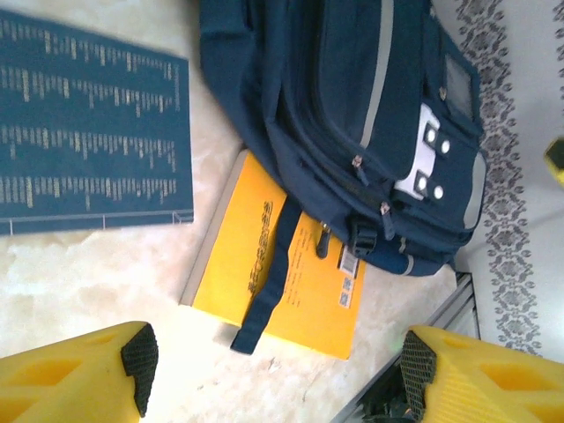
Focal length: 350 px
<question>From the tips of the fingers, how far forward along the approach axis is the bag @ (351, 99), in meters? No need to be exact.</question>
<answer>The bag @ (351, 99) is 0.22 meters ahead.</answer>
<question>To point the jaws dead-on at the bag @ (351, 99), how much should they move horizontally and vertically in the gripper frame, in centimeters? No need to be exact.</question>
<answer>Shift 6 centimeters to the right and 3 centimeters up.</answer>
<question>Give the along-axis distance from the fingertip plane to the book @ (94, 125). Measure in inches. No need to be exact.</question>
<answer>Roughly 6 inches.</answer>
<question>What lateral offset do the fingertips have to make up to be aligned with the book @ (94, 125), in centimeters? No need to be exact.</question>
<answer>My estimate is 12 centimeters to the left.</answer>
